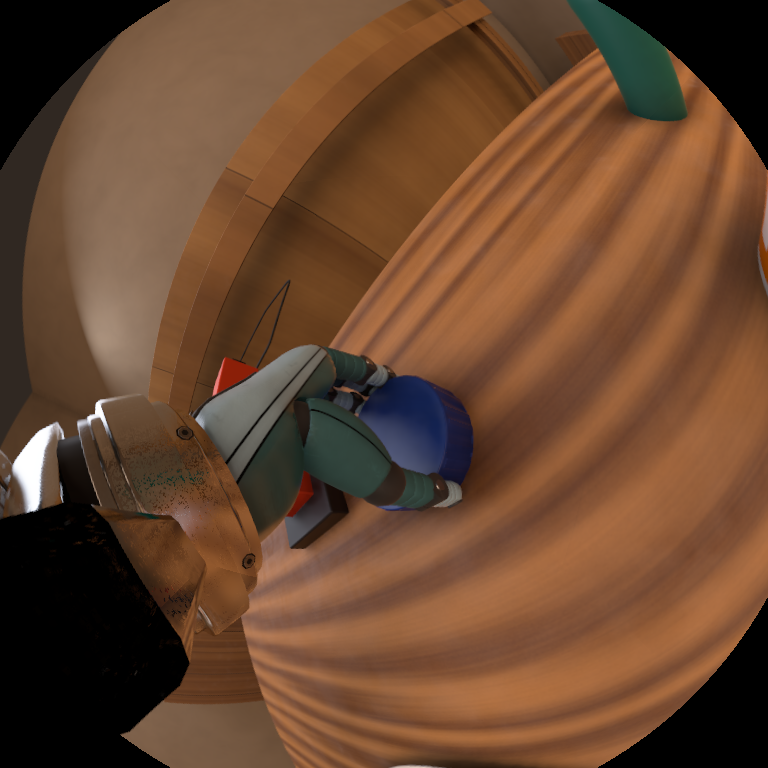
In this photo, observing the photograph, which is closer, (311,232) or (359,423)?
(359,423)

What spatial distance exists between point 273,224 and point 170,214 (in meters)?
0.630

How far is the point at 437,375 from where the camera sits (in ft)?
0.570

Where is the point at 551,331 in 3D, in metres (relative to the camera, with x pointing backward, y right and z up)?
(-0.120, 0.089, 0.028)

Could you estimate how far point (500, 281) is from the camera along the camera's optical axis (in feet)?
0.506

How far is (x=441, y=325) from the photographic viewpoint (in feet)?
0.606

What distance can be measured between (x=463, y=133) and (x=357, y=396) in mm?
1225

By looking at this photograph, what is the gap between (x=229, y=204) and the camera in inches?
26.08

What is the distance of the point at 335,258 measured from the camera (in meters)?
0.945

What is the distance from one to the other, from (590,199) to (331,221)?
94.0cm

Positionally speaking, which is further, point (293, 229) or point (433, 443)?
point (293, 229)

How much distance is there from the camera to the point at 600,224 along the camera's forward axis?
0.335ft

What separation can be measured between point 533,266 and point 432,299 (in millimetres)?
85

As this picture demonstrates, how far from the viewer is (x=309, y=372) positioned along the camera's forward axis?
0.096 metres

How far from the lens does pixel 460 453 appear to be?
0.129 m

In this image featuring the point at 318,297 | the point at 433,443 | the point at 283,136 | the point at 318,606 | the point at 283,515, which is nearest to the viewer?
the point at 283,515

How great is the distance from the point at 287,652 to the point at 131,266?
1595mm

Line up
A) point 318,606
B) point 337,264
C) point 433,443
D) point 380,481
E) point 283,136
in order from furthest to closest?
point 337,264 → point 283,136 → point 318,606 → point 433,443 → point 380,481

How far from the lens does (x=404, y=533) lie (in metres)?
0.151

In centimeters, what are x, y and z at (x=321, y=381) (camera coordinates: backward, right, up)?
(-10.0, -2.4, 0.1)

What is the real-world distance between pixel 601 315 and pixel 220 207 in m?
1.054

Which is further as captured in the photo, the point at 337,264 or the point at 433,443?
the point at 337,264

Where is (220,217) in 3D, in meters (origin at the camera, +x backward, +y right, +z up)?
(-0.678, -0.576, 0.587)
